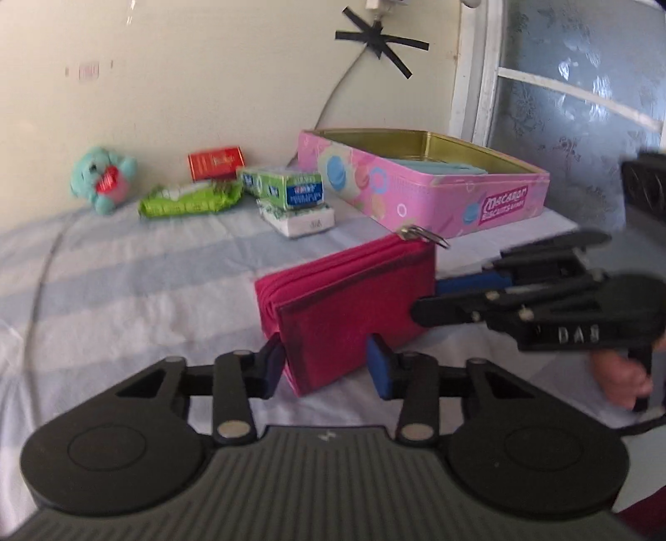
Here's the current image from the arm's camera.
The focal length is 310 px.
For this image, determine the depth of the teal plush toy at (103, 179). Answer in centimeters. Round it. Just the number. 33
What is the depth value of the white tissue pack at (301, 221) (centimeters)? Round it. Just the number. 28
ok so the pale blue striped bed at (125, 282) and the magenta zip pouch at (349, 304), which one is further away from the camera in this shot pale blue striped bed
